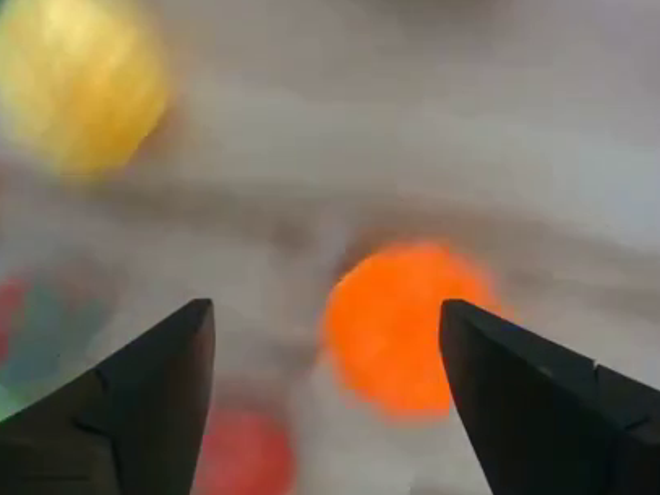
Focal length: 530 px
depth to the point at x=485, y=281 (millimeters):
181
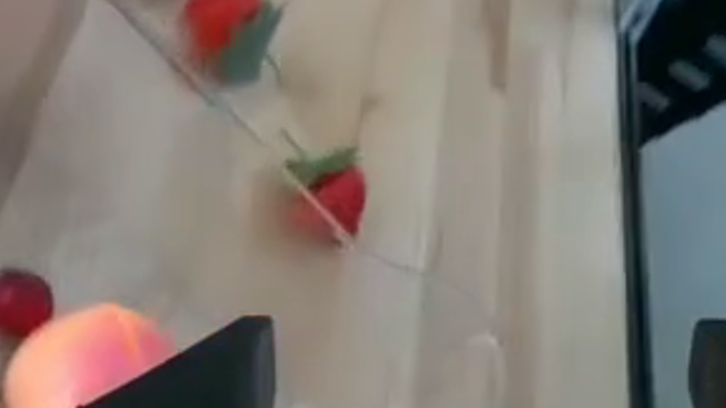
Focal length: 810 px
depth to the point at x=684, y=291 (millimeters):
1844
